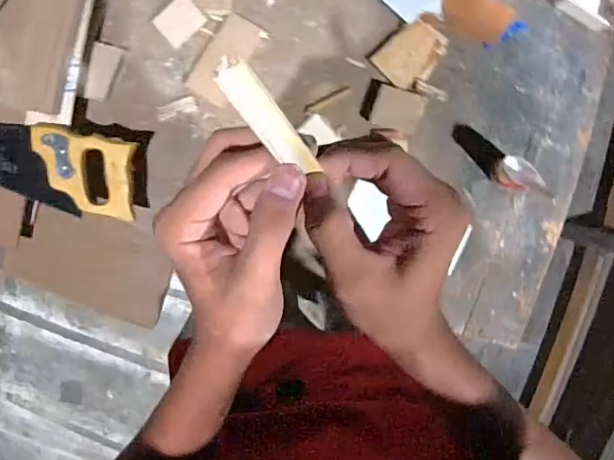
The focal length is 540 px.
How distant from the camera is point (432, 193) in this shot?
0.859 feet

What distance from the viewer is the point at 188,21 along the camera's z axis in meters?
0.623

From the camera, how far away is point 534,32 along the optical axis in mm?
663

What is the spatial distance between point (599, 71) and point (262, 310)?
65.9 cm

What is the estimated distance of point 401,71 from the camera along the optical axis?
655mm

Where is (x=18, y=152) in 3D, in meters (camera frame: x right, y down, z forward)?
(-0.355, -0.089, 0.587)

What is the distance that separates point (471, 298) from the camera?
27.52 inches

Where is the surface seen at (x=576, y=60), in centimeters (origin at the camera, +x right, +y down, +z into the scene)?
(38.9, -23.7, 67.4)

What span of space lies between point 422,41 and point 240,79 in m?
0.513

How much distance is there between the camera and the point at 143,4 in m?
0.621

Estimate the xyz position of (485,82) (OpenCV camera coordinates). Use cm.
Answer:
(23.8, -19.4, 66.9)

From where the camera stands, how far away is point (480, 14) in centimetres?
65.7

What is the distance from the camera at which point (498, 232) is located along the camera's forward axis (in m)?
0.692

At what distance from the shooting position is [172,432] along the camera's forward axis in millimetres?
327
